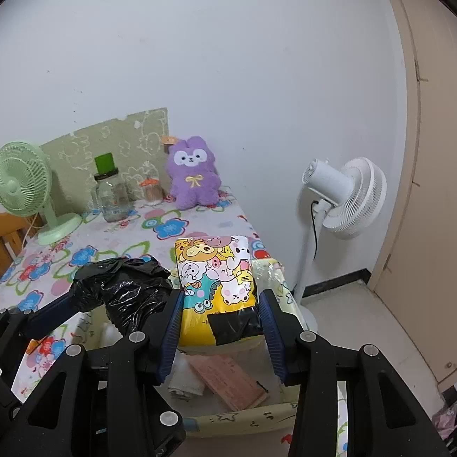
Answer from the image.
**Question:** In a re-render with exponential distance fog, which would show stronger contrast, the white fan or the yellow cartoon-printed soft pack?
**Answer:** The yellow cartoon-printed soft pack

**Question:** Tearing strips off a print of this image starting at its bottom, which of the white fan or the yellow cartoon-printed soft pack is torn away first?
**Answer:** The yellow cartoon-printed soft pack

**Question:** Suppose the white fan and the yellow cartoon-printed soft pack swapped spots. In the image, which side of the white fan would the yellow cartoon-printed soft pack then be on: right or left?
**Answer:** Right

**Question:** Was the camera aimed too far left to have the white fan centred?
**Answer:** Yes

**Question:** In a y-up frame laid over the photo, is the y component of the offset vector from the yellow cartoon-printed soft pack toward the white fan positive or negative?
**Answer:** Positive

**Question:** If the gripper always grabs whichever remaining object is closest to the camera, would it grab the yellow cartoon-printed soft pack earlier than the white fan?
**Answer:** Yes

